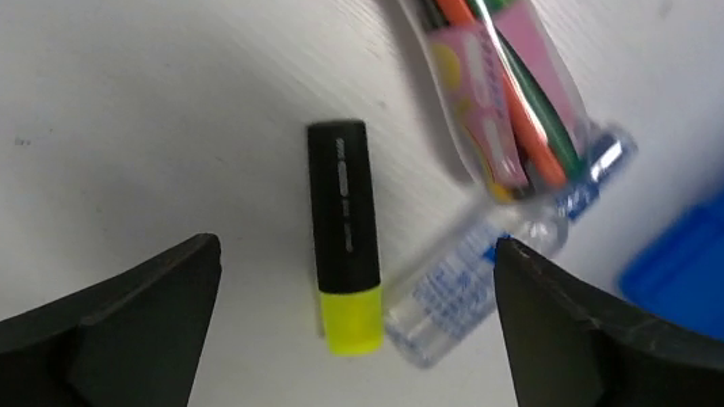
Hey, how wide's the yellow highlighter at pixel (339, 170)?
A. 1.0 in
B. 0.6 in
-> A.
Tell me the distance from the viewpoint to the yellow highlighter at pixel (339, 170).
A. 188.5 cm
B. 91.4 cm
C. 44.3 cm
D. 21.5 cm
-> D.
